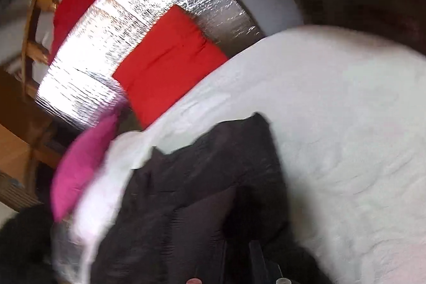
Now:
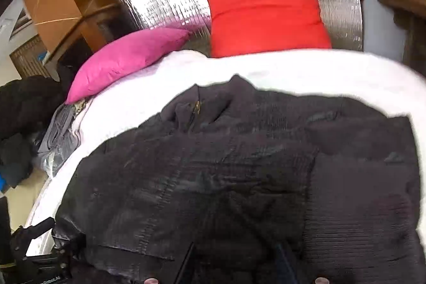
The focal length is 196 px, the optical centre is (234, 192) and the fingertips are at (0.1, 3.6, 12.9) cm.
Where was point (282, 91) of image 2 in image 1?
[184, 143]
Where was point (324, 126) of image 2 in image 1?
[198, 170]
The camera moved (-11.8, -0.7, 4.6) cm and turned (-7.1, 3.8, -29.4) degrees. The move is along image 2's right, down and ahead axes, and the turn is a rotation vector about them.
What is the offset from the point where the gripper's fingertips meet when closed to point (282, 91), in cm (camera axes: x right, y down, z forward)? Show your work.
In image 1: (184, 143)
Lens distortion: too large to triangulate
Depth by eye ≈ 26.8 cm
Right of the camera ≈ 7.4 cm
Down from the camera ≈ -15.8 cm
Offset = (right, down, depth) - fingertips = (7.4, -15.8, 26.8) - (0.1, 3.6, 12.9) = (7.3, -19.4, 13.9) cm
Between the fingers? no
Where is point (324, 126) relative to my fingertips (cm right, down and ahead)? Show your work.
In image 1: (198, 170)
Lens distortion: too large to triangulate
Depth by eye ≈ 17.1 cm
Right of the camera ≈ 8.9 cm
Down from the camera ≈ -6.5 cm
Offset = (right, down, depth) - fingertips = (8.9, -6.5, 17.1) - (0.1, 3.6, 12.9) = (8.8, -10.1, 4.2) cm
Between the fingers? no
